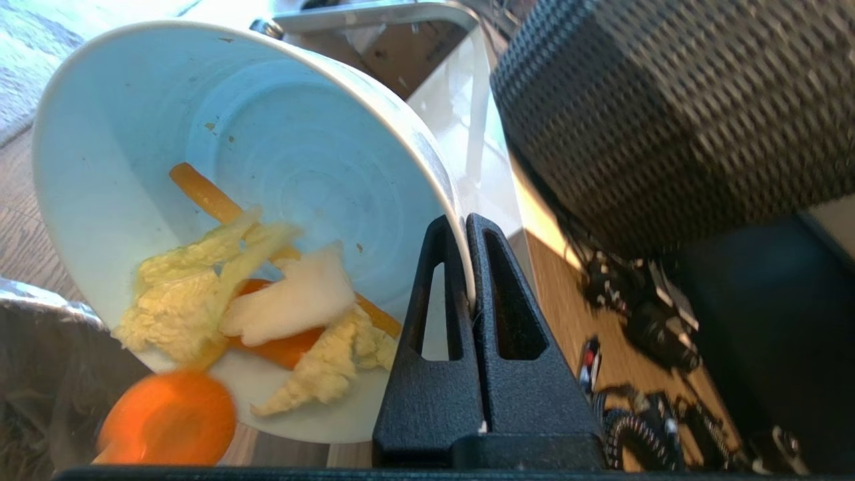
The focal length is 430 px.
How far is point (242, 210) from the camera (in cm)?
15.8
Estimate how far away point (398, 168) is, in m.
0.145
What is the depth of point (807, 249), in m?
0.639
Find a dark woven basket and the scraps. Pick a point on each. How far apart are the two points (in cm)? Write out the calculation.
Dark woven basket: at (674, 100), depth ≈ 37.7 cm
Scraps: at (267, 308), depth ≈ 15.1 cm
Offset across the image ≈ 31.1 cm
Depth offset = 37.7 − 15.1 = 22.6 cm
Total distance = √(offset across the image² + depth offset²) = √(31.1² + 22.6²) = 38.4 cm
